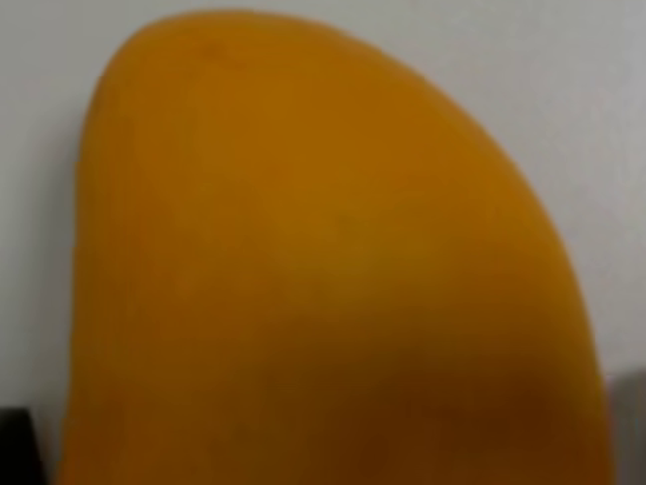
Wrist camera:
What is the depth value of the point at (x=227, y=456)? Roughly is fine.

9cm

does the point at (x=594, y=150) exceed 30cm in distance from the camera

Nope

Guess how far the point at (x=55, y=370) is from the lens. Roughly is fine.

13cm

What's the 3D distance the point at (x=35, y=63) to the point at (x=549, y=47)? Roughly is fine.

8cm

